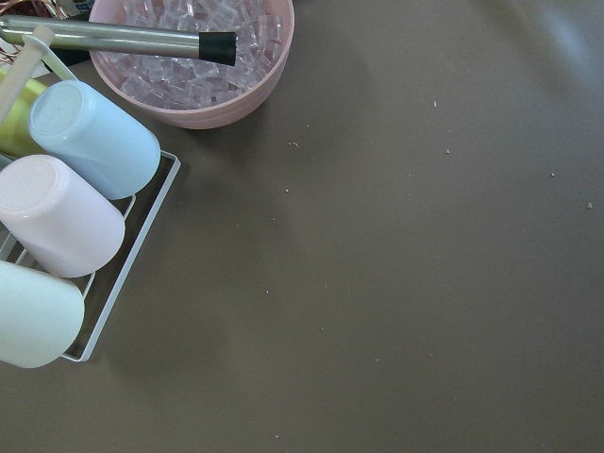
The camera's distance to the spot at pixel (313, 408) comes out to 410 mm.
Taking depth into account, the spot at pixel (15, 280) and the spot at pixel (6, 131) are 130 mm apart.
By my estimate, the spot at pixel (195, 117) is 405 mm from the camera.
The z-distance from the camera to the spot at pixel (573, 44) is 513 mm.
